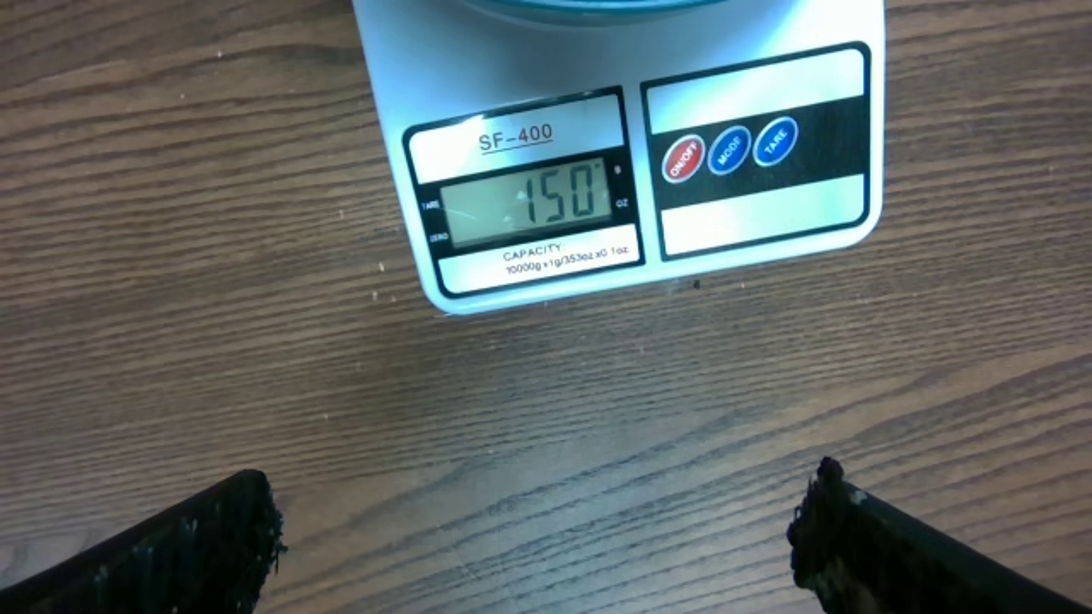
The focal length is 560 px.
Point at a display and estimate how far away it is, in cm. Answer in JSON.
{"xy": [551, 196], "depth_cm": 17.6}
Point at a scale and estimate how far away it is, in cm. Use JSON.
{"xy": [632, 150], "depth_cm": 17.1}
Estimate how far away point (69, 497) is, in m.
0.216
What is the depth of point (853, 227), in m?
0.180
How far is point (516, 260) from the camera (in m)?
0.182
